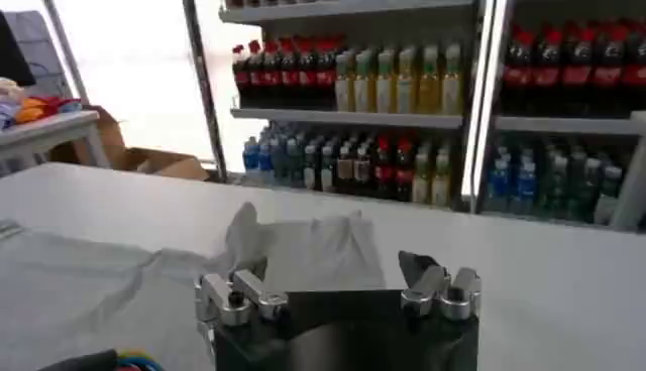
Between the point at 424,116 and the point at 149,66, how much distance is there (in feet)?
6.742

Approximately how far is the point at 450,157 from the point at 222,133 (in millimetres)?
1607

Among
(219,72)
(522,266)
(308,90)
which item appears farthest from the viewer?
(219,72)

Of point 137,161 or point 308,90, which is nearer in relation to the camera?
point 308,90

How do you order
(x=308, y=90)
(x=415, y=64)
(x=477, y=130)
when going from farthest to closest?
(x=308, y=90) → (x=415, y=64) → (x=477, y=130)

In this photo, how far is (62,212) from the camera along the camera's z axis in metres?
0.491

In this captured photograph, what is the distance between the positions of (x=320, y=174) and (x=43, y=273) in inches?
41.26

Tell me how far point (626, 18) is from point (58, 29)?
10.943 feet

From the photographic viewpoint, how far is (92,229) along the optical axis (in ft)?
1.445

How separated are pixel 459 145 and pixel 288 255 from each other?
0.990 m

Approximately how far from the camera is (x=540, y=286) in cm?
30.4

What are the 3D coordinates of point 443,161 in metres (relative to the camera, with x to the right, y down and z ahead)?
(0.405, -0.104, 1.158)

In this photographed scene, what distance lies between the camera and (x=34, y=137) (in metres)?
1.035

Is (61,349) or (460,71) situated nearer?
(61,349)

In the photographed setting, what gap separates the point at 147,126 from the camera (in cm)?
255.5

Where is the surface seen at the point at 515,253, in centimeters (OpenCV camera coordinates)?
(19.8, 6.5, 34.9)

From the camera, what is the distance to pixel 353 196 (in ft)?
4.295

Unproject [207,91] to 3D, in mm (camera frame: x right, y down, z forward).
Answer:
(-764, -644, 2133)

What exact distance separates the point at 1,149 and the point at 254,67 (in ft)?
2.694

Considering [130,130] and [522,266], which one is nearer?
[522,266]

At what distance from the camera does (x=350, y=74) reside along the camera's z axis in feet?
3.846

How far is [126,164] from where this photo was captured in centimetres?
256.8

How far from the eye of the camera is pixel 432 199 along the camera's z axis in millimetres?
1209
